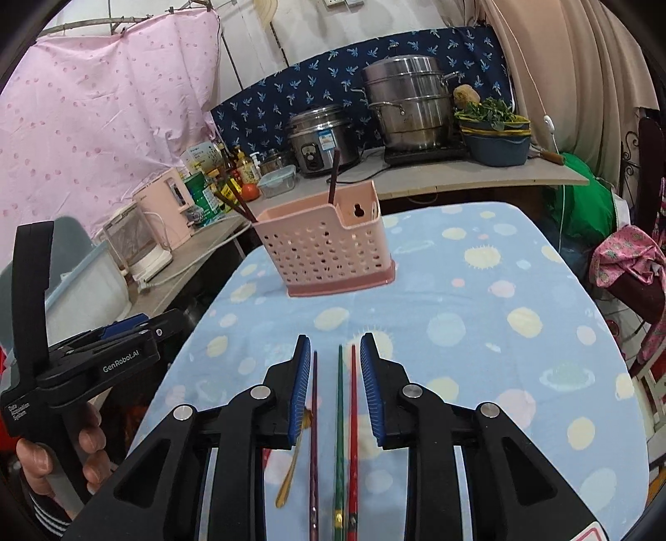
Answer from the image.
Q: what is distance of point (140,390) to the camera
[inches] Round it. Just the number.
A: 23
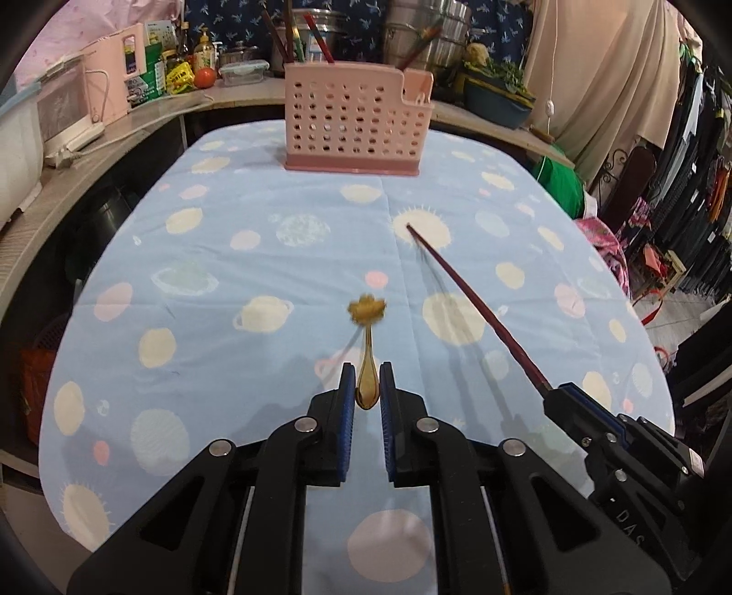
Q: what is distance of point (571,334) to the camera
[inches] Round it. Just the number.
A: 9
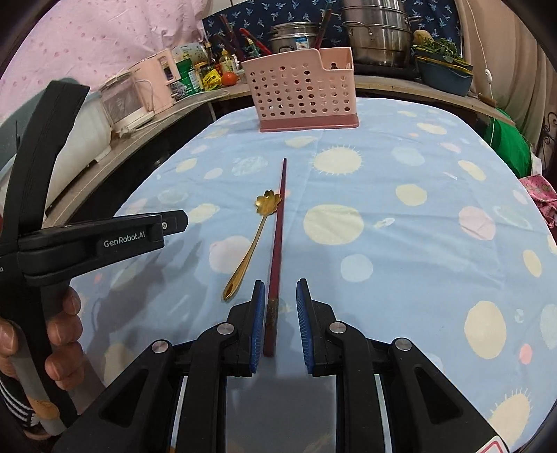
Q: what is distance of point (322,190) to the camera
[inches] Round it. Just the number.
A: 9
